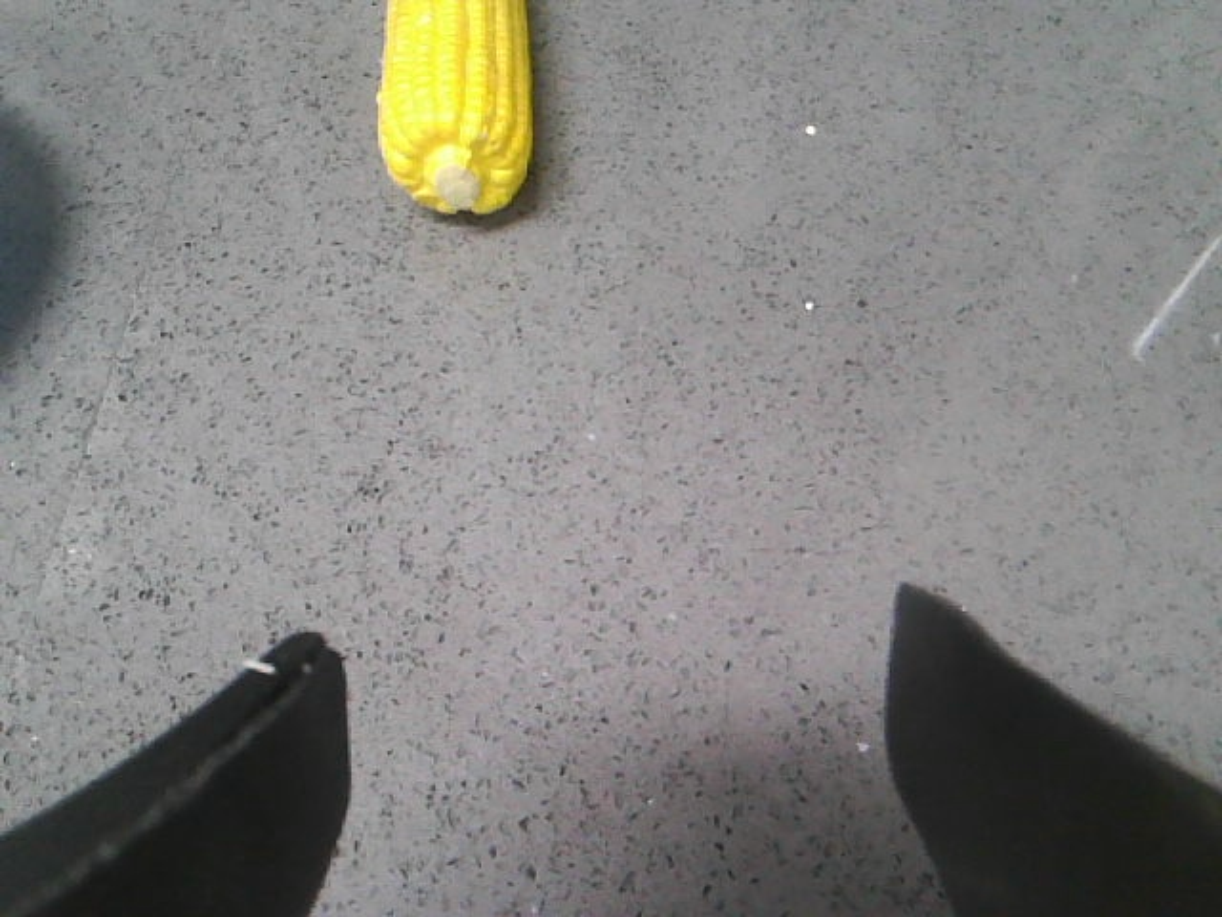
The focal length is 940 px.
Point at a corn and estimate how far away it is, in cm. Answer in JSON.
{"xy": [455, 125], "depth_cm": 29.0}
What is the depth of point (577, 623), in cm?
25.4
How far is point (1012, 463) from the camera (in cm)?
28.3
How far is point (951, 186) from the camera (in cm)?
34.0
